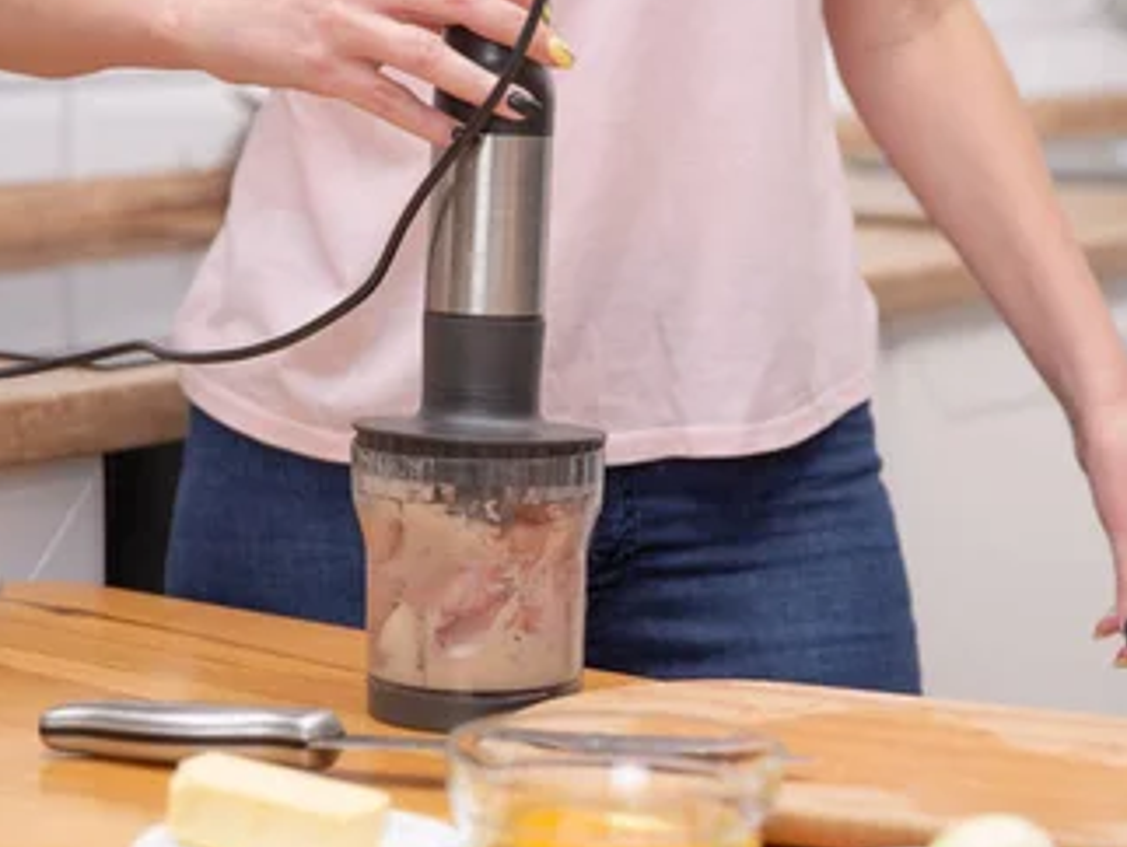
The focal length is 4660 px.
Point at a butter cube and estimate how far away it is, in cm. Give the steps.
Location: (278, 817)
Opposite edges: (169, 796), (379, 841)
Apparent span = √((379 − 169)² + (841 − 796)²) = 215 px
Physical span ≈ 8.2 cm
Distance = focal length × physical span / apparent span = 4660 × 8.2 / 215 = 177.7 cm
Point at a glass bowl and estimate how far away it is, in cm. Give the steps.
Location: (610, 799)
Opposite edges: (453, 799), (771, 803)
Apparent span = √((771 − 453)² + (803 − 799)²) = 318 px
Physical span ≈ 12.3 cm
Distance = focal length × physical span / apparent span = 4660 × 12.3 / 318 = 180.2 cm
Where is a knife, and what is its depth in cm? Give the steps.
Location: (292, 736)
Opposite edges: (40, 729), (747, 750)
Apparent span = √((747 − 40)² + (750 − 729)²) = 707 px
Physical span ≈ 30.0 cm
Distance = focal length × physical span / apparent span = 4660 × 30.0 / 707 = 197.7 cm
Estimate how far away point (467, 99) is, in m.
2.007
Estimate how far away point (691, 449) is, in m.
2.461
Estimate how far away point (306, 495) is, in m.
2.452
